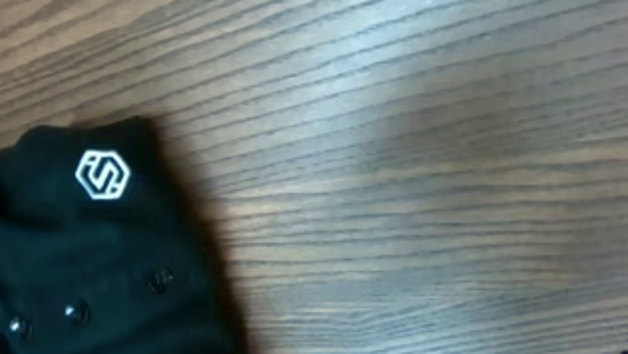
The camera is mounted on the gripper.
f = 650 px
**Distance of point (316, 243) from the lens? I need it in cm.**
33.9

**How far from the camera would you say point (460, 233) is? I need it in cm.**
32.4

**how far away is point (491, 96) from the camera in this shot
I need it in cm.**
30.7

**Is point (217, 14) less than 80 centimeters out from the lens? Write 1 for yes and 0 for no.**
1

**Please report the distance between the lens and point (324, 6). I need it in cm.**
31.2

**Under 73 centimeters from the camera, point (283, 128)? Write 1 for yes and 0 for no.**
1

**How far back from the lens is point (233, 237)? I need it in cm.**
34.7

